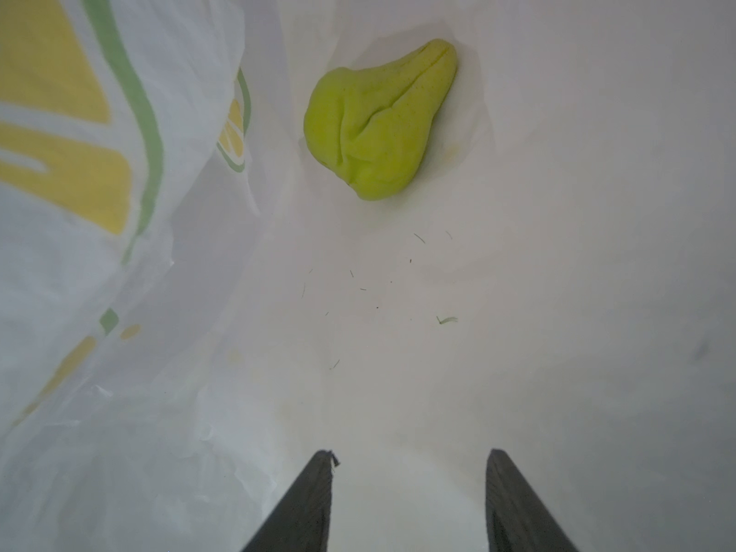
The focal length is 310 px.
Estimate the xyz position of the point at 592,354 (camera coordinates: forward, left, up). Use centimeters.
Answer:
(9.6, -7.3, -2.4)

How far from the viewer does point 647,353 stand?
0.282ft

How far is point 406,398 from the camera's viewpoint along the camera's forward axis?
0.155 metres

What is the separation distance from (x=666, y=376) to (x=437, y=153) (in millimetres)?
120

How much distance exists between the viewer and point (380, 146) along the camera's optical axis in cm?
14.1

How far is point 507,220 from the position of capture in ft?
0.402

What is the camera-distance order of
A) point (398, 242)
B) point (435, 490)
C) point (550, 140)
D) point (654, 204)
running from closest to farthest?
point (654, 204) → point (550, 140) → point (435, 490) → point (398, 242)

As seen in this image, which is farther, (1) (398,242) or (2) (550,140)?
(1) (398,242)

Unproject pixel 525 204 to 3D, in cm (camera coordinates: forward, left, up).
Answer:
(11.7, -6.2, 2.6)

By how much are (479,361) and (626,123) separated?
9.2cm

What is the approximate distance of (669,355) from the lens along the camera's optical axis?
0.270ft

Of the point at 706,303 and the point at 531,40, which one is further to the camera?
the point at 531,40

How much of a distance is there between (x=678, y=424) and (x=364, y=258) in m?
0.149

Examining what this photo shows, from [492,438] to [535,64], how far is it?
13.8 cm

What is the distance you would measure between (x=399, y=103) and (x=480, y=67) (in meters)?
0.039

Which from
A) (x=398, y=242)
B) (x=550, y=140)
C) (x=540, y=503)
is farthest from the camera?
(x=398, y=242)

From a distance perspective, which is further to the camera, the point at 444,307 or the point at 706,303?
the point at 444,307

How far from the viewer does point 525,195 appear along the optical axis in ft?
0.386

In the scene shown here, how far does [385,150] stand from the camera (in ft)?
0.466

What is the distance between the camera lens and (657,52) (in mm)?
90

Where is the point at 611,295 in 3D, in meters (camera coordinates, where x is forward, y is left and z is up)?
(0.094, -0.078, -0.006)

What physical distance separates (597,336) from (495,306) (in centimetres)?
3.6

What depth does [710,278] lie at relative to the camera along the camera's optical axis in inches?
3.05
